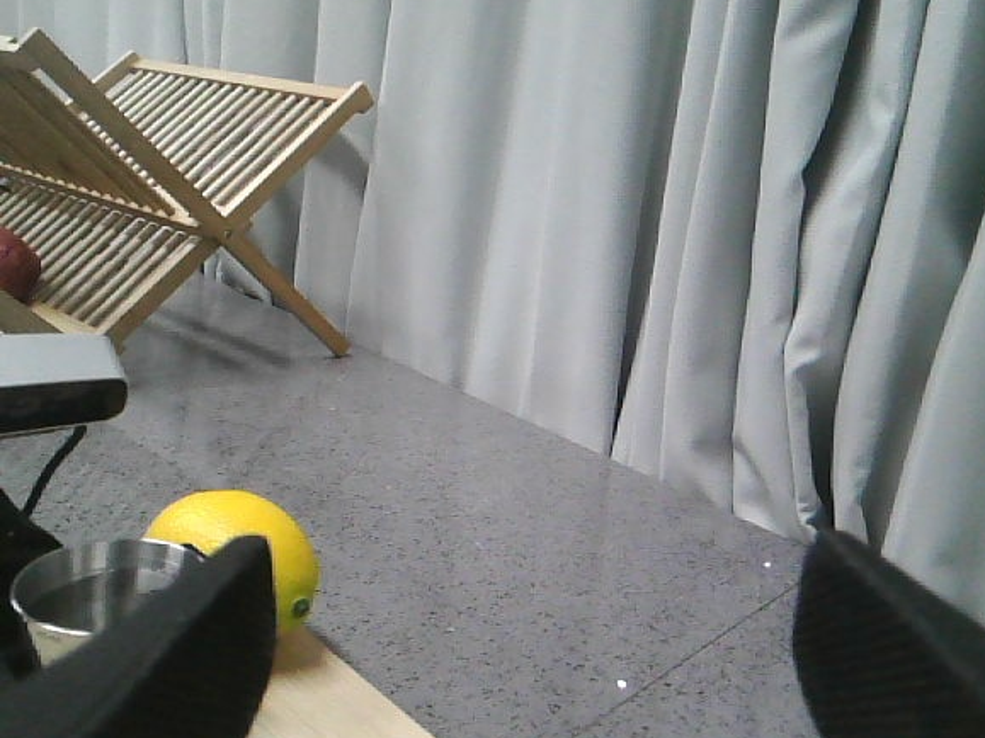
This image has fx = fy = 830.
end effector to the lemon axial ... 216 mm.
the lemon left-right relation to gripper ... Left.
